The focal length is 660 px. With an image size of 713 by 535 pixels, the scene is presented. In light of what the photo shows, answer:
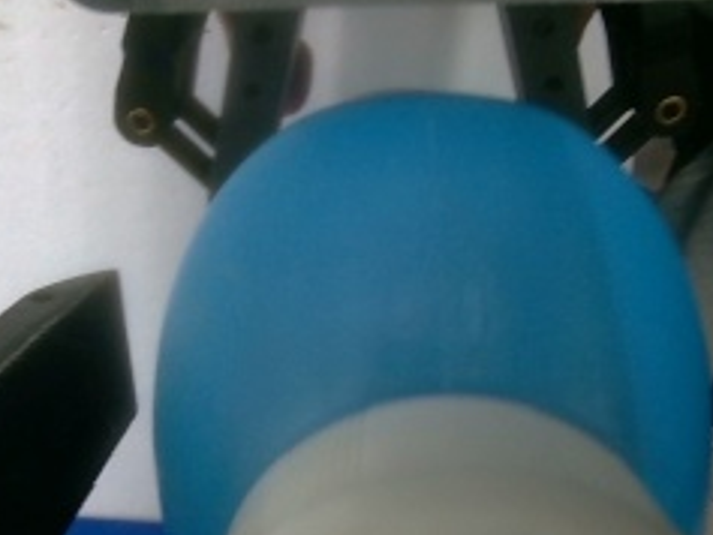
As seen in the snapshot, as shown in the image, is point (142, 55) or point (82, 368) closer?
point (82, 368)

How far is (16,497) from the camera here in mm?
74

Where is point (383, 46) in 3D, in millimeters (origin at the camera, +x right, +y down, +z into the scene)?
(9, -77, 229)

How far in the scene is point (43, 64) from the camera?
9.29 inches

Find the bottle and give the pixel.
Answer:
[425,326]

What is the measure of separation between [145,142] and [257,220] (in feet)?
0.15

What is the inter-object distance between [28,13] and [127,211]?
0.252 ft

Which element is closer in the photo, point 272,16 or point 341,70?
point 272,16

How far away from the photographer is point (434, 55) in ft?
0.75

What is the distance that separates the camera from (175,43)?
0.12m

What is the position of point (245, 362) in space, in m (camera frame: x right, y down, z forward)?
(-0.015, 0.012, 0.086)

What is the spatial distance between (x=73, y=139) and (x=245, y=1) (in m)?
0.17

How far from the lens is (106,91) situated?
0.24m

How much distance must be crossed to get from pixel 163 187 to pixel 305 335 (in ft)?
0.59

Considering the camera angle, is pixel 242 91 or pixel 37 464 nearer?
pixel 37 464

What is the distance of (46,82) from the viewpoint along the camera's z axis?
238 millimetres

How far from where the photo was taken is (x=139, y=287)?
10.02 inches

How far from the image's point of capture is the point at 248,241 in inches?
3.59
